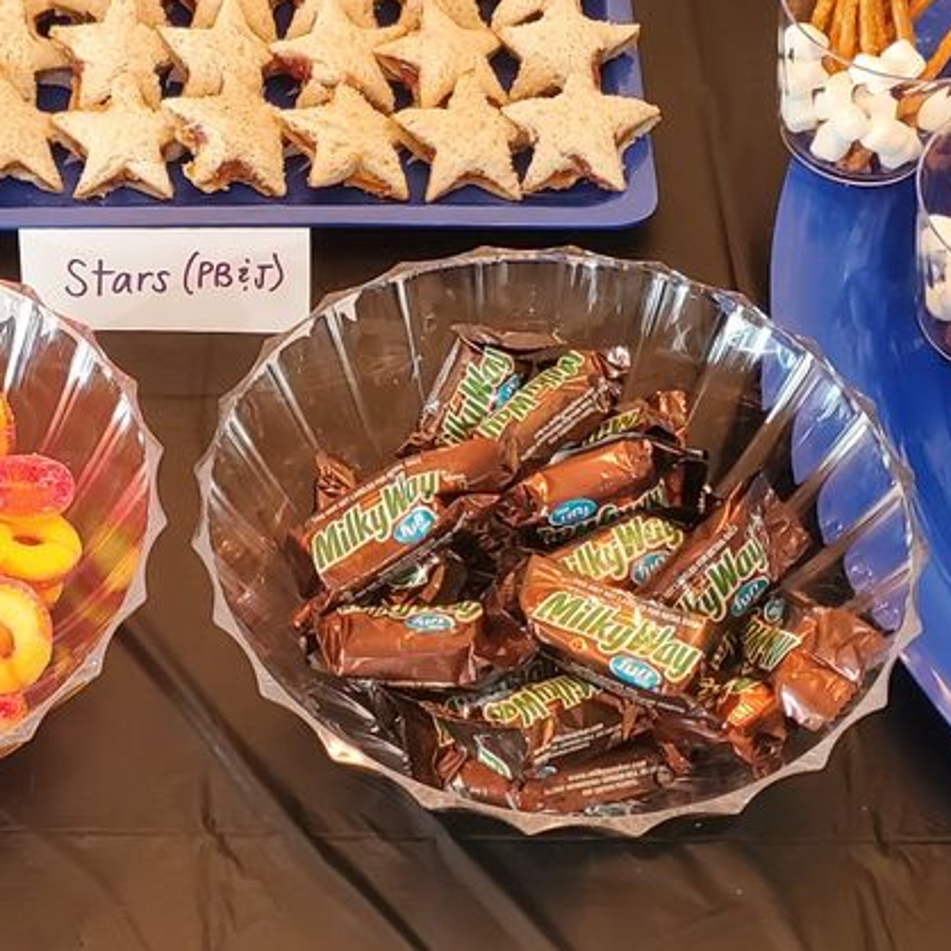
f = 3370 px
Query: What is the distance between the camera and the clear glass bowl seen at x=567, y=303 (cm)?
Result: ~123.0 cm
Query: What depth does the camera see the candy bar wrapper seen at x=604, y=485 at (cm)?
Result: ~113.5 cm
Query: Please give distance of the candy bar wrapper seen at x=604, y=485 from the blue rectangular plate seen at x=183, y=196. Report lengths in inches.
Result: ~10.1 in
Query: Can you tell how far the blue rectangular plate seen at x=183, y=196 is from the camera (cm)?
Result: ~132.3 cm
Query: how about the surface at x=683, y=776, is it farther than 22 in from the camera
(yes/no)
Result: yes
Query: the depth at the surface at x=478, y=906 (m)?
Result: ~1.128 m
